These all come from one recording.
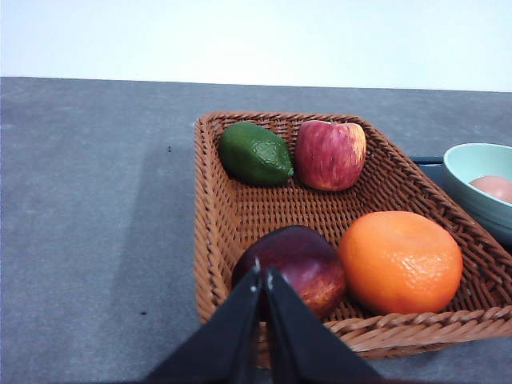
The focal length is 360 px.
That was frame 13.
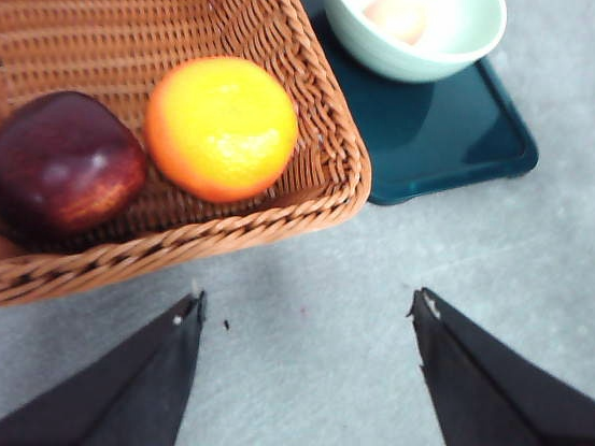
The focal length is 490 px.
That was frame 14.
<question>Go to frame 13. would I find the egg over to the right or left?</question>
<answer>Right.</answer>
